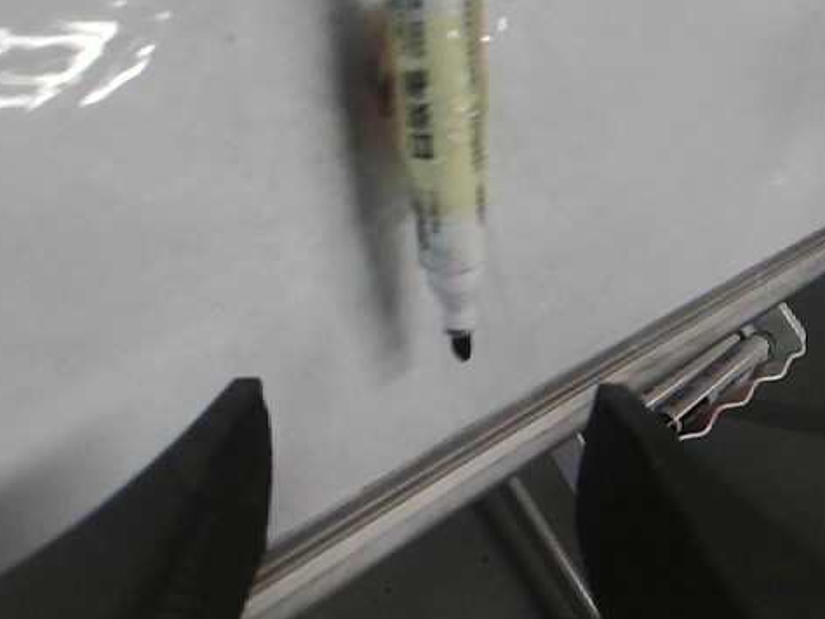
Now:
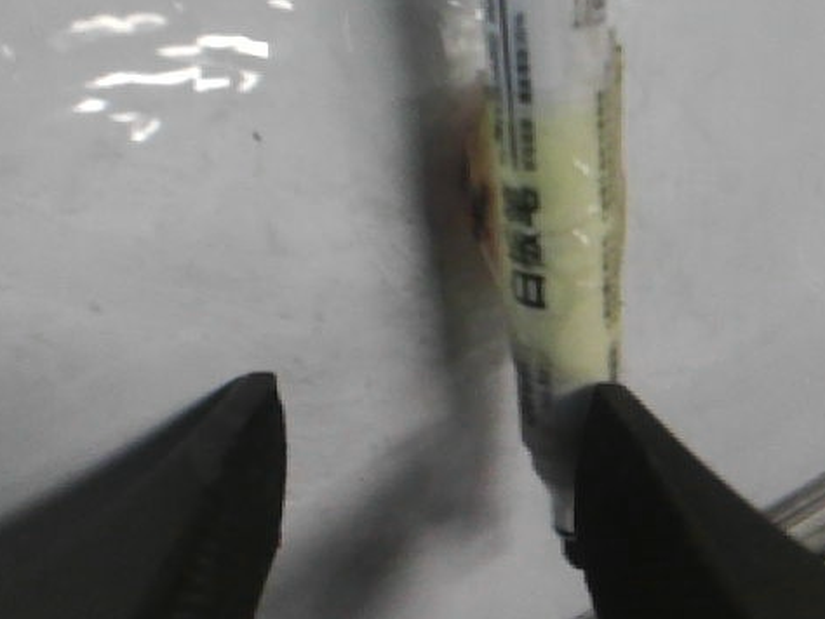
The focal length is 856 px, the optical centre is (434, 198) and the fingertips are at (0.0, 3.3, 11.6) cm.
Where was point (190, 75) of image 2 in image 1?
out of view
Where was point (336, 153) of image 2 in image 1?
[283, 53]
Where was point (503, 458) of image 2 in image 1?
[408, 295]
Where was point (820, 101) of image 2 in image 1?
[633, 29]
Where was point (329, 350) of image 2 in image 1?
[280, 203]
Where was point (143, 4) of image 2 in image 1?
out of view
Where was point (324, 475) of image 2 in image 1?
[279, 299]
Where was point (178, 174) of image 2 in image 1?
[175, 64]
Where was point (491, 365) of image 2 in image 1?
[397, 222]
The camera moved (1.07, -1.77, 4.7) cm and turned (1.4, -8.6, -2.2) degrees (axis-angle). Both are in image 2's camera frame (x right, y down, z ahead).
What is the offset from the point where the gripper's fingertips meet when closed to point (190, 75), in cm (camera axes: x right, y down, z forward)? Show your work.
Same point in image 1: out of view, so can't triangulate
Depth by eye ≈ 10.5 cm
Right of the camera = (x - centre x) × depth / focal length = (190 - 434) × 10.5 / 856 = -3.0 cm
Down from the camera = (y - centre y) × depth / focal length = (75 - 198) × 10.5 / 856 = -1.5 cm
From the fingertips = (right, down, depth) - fingertips = (-3.0, -1.5, 10.5) - (0.0, 3.3, 11.6) = (-3.0, -4.8, -1.1) cm
Between the fingers? no
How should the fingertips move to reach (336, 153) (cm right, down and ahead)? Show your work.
Same point in image 1: (283, 53)
Lens distortion: small
Without the rotation = (283, 53) rotated by (-1.4, 8.6, 2.2) degrees = (418, 73)
Shift in x = 418 - 336 = 82 px
Pixels from centre = 418 - 434 = -16 px
Depth = (focal length × move right - pixels from centre × move ahead) / shift = (856 × 1.07 - (-16) × 4.7) / 82 = (915.92 - (-75.2)) / 82 = 991.12 / 82 = 12.1 cm
Right of the camera = (x - centre x) × depth / focal length = (336 - 434) × 12.1 / 856 = -1.4 cm
Down from the camera = (y - centre y) × depth / focal length = (153 - 198) × 12.1 / 856 = -0.6 cm
From the fingertips = (right, down, depth) - fingertips = (-1.4, -0.6, 12.1) - (0.0, 3.3, 11.6) = (-1.4, -3.9, 0.5) cm
Between the fingers? no
